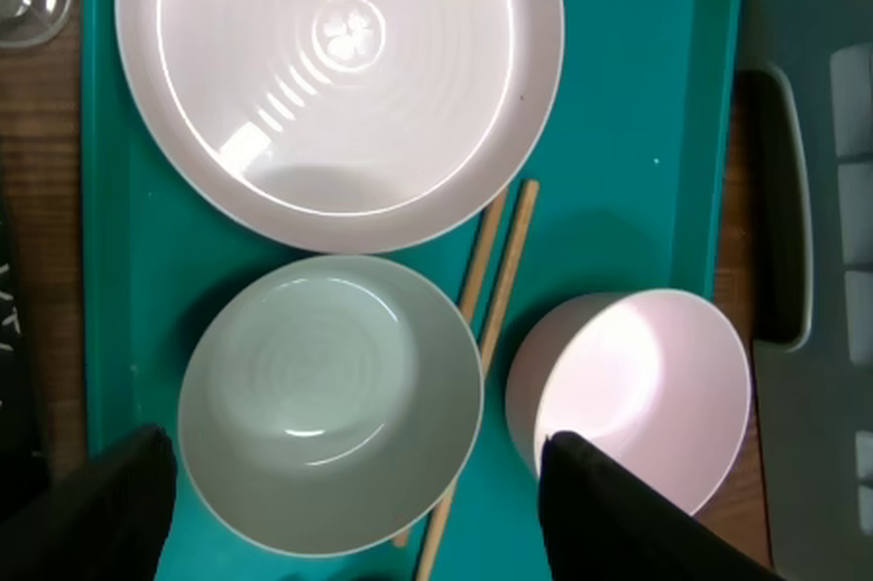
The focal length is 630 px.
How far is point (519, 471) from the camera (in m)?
0.321
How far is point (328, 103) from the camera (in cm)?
26.8
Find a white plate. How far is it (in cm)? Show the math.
Location: (343, 10)
Endpoints: (124, 67), (560, 67)
Apparent size = 560 - 124 = 436 px
Actual size ≈ 18.1 cm
Depth = focal length · actual size / apparent size = 630 · 18.1 / 436 = 26.2 cm
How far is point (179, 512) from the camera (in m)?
0.273
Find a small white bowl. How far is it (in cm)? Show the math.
Location: (632, 365)
Endpoints: (515, 360), (746, 417)
Apparent size = √((746 - 515)² + (417 - 360)²) = 238 px
Actual size ≈ 11.7 cm
Depth = focal length · actual size / apparent size = 630 · 11.7 / 238 = 31.0 cm
